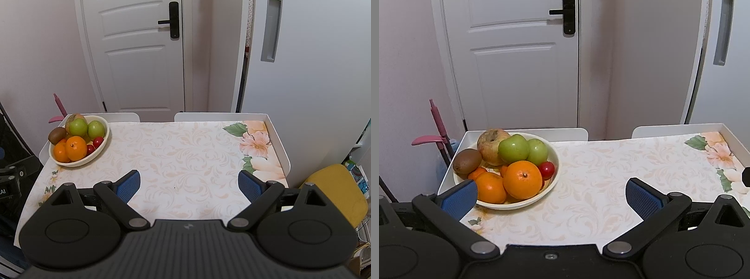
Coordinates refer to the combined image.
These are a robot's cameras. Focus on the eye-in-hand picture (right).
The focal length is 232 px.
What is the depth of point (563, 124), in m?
1.553
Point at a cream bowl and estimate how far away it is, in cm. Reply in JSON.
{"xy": [550, 186], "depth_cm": 37.4}
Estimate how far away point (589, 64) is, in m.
1.317
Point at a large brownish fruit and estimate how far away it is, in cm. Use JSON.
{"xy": [491, 141], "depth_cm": 42.8}
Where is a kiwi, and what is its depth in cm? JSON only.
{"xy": [467, 160], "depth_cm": 38.9}
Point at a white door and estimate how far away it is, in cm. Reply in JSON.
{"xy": [511, 22], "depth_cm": 117.8}
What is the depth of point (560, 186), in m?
0.417
